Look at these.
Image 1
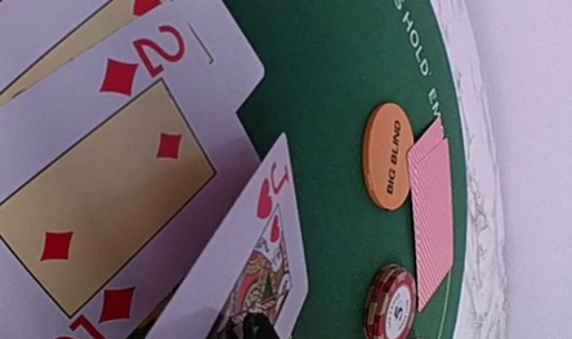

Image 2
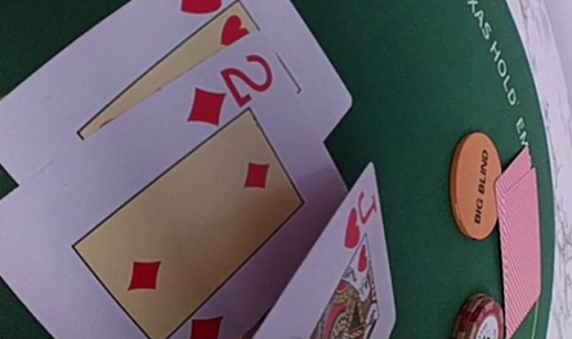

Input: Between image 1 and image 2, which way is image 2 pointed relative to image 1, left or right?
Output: Left.
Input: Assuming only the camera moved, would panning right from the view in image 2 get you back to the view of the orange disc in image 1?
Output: Yes.
